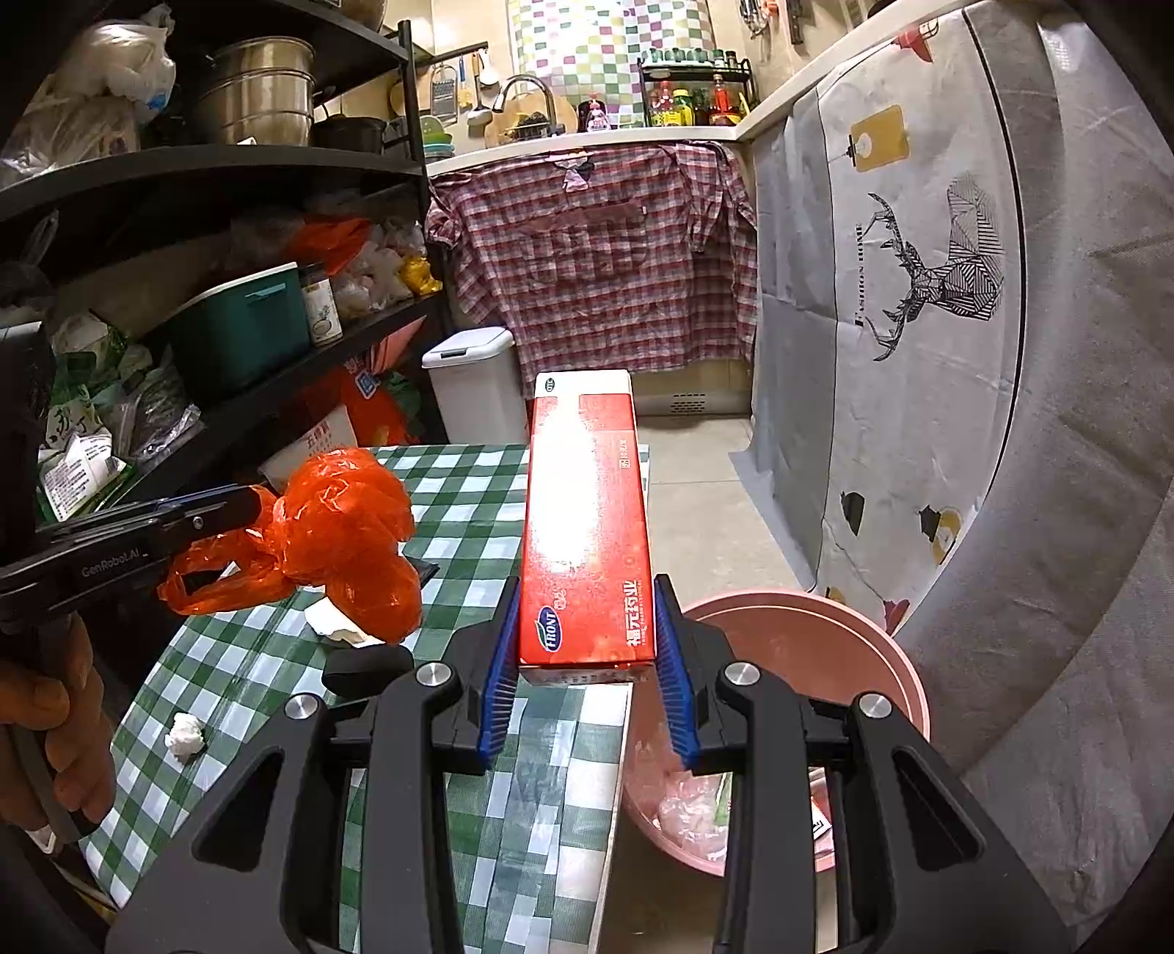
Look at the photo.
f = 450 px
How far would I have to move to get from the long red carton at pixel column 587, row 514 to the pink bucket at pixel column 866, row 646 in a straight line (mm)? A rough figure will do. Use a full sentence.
The distance from the long red carton at pixel column 587, row 514 to the pink bucket at pixel column 866, row 646 is 329 millimeters.

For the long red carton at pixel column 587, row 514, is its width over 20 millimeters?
Yes

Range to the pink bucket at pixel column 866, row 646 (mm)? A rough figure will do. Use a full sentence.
From the viewpoint of this photo, the pink bucket at pixel column 866, row 646 is 310 millimeters away.

